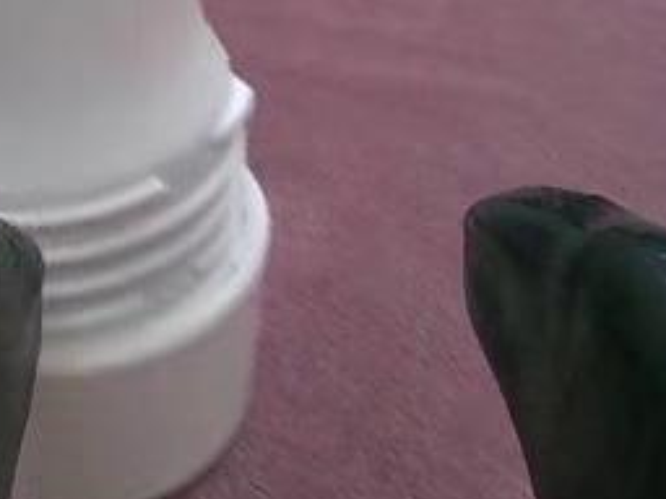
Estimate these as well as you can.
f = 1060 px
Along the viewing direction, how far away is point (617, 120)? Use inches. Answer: It's about 10.3in away.
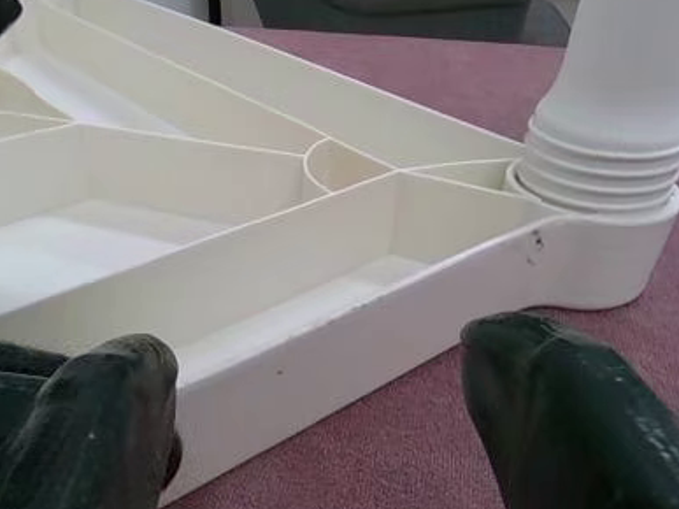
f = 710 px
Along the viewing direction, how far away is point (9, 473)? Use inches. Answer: It's about 2.4in away.
